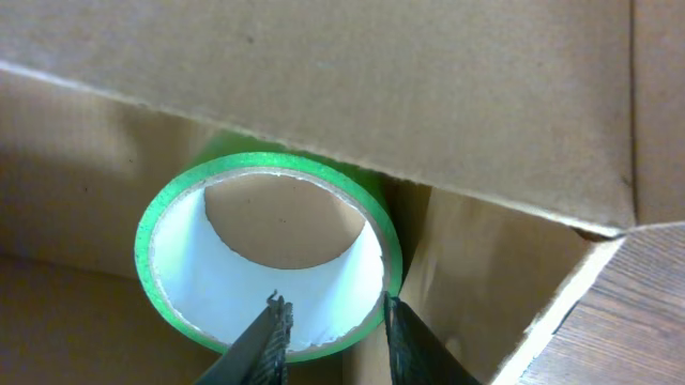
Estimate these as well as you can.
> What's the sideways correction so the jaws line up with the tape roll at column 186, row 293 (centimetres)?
left: 5.5 cm
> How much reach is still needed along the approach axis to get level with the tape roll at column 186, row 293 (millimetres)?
26 mm
